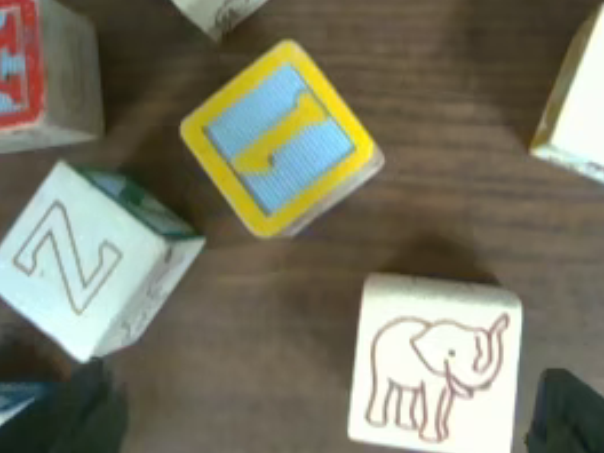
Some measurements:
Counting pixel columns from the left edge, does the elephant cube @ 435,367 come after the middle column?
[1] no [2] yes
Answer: 2
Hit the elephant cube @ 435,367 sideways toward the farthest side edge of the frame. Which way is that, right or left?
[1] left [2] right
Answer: 1
